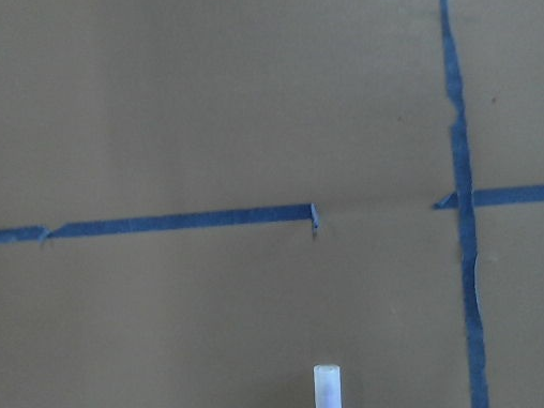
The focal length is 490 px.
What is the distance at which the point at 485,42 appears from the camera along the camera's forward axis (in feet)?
0.969

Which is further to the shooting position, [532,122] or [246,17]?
[246,17]

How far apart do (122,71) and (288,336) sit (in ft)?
0.671

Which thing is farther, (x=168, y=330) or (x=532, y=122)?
(x=168, y=330)

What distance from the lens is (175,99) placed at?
32.5cm

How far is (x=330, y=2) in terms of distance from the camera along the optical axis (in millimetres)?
311

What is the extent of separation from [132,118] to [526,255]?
10.22 inches

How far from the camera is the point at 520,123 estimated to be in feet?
0.952

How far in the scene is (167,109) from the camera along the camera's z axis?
326mm

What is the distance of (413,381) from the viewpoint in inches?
11.58

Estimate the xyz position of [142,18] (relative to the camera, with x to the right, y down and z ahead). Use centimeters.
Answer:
(-8.5, -12.2, 33.1)

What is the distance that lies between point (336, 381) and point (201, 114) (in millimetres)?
187

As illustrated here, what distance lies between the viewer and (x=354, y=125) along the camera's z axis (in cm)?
30.6

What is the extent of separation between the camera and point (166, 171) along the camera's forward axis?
32.5cm

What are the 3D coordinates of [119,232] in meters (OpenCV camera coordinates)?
(-0.101, 0.019, 0.329)

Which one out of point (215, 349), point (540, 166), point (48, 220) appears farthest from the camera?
point (48, 220)

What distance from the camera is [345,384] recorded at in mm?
301

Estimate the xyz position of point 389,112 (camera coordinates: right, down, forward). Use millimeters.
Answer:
(72, -56, 303)

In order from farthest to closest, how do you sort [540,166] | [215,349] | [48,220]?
[48,220]
[215,349]
[540,166]

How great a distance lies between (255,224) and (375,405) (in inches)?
5.24

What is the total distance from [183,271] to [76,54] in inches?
6.44

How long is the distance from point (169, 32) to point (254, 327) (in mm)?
199

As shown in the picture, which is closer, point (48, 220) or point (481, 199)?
point (481, 199)
